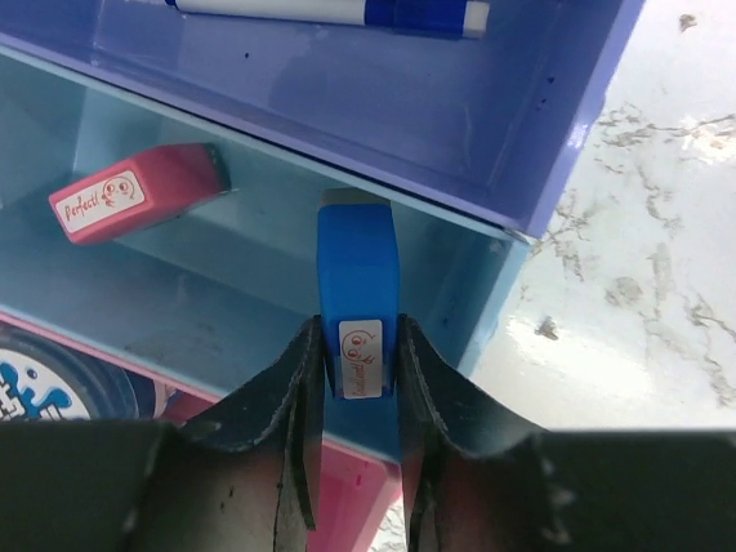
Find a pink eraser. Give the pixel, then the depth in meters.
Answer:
[135,191], 0.151 meters

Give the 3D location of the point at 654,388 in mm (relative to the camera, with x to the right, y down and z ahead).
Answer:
(117, 46, 206)

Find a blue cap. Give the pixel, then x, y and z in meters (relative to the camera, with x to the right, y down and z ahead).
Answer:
(431,13), at (0.020, -0.085, 0.161)

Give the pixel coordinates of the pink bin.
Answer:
(348, 495)

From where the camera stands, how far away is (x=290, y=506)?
0.08 meters

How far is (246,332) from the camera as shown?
0.18m

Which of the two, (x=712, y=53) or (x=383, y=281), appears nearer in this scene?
(x=383, y=281)

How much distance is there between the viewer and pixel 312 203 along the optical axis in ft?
0.65

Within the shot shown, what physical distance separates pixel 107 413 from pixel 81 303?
0.04m

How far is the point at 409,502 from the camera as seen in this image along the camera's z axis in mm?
111

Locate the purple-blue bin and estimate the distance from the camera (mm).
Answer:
(375, 81), 181 mm

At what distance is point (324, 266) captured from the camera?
0.406 feet

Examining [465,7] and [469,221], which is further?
[465,7]

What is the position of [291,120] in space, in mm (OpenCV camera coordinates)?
(-29, -59, 190)

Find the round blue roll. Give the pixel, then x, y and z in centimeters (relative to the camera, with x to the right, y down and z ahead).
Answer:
[13,384], at (-10.9, 3.3, 15.4)

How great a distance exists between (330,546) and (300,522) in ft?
0.35

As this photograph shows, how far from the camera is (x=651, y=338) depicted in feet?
0.66

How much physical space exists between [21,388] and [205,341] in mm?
56

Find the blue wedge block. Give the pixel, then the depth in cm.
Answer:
(356, 270), 12.3 cm

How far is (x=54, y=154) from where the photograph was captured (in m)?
0.19

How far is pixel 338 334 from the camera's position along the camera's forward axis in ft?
0.41

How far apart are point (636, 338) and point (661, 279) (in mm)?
26
